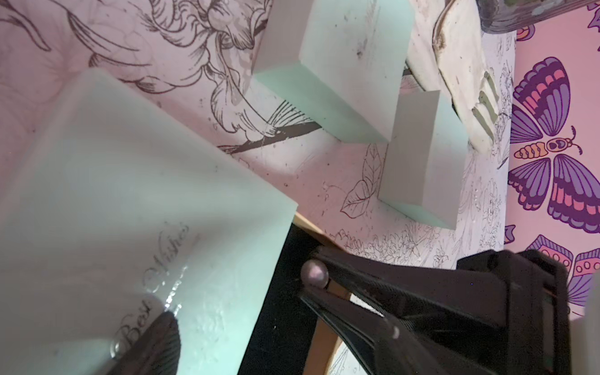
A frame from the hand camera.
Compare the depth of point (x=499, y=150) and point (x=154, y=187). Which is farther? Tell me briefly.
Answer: Point (x=499, y=150), I'd say.
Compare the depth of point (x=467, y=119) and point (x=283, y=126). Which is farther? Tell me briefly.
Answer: Point (x=467, y=119), I'd say.
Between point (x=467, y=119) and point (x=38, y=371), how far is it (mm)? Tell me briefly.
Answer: Roughly 446 mm.
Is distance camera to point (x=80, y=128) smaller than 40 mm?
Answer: nope
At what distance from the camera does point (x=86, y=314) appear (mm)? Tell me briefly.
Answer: Around 79 mm.
